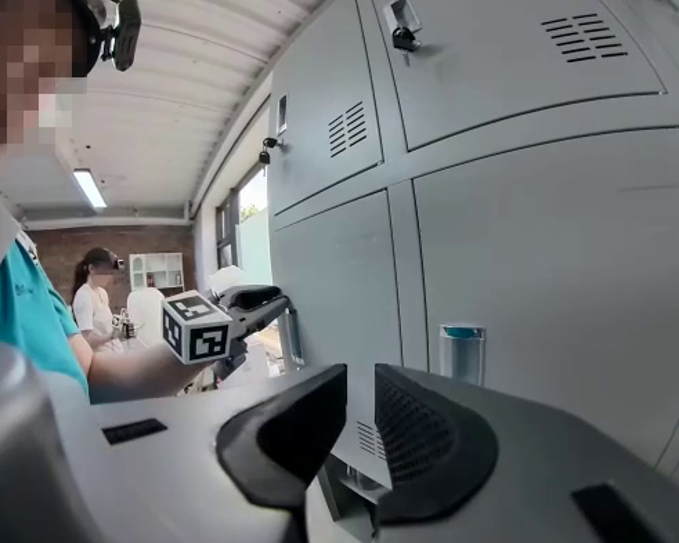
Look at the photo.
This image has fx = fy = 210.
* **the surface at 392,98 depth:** 7.6 in
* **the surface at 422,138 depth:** 7.0 in
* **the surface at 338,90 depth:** 10.0 in
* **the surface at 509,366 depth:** 5.4 in
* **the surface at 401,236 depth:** 8.2 in
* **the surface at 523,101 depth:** 4.1 in
